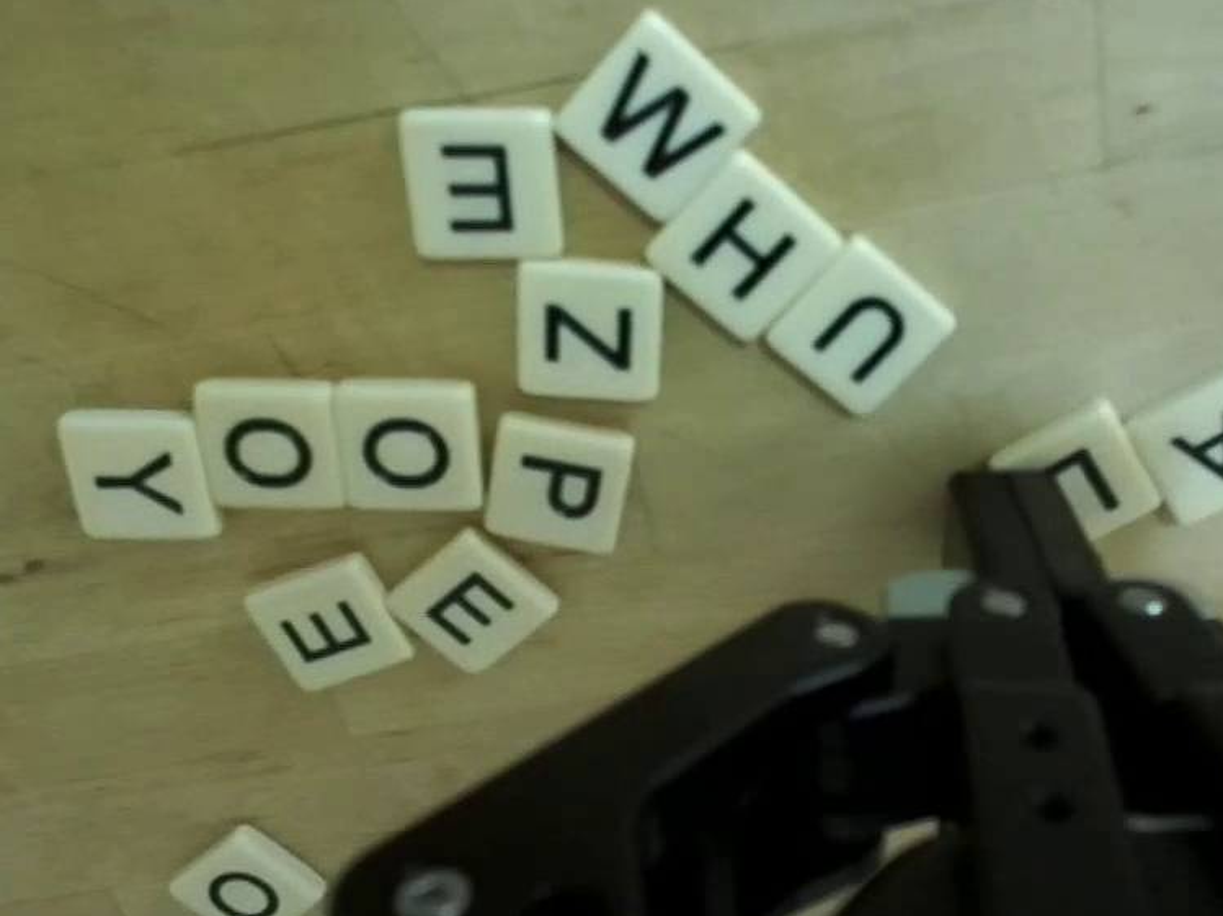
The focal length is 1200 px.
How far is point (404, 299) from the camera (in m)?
0.159
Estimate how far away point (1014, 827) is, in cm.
8.6
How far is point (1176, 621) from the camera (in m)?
0.124
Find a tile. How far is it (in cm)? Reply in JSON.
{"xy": [658, 118], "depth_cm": 14.5}
